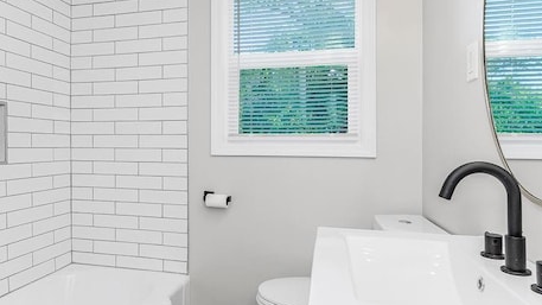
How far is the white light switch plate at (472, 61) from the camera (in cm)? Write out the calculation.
Edge pixels: (472, 41), (472, 81)
Actual size ~ 13.9 cm
Apparent size = 81 - 41 = 40 px
Focal length ~ 390 px
Depth = focal length * actual size / apparent size = 390 * 13.9 / 40 = 135.5 cm
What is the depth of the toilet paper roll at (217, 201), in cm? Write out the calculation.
Edge pixels: (204, 199), (230, 201)
Actual size ~ 15.4 cm
Apparent size = sqrt((230 - 204)**2 + (201 - 199)**2) = 26 px
Depth = focal length * actual size / apparent size = 390 * 15.4 / 26 = 231.0 cm
